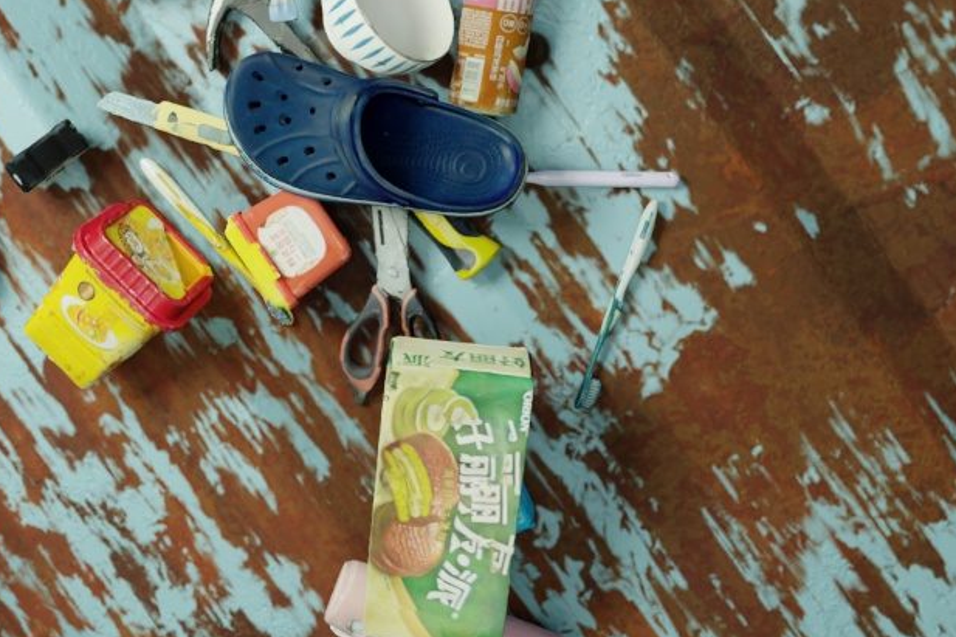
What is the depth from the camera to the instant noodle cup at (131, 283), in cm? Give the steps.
Edges: (49, 357), (176, 230)
Real span parallel to the image plane ≈ 15.0 cm
Span in the image = sqrt((176 - 49)^2 + (357 - 230)^2) = 180 px
Focal length ≈ 1420 px
Depth = focal length * real span / span in the image = 1420 * 15.0 / 180 = 118.3 cm
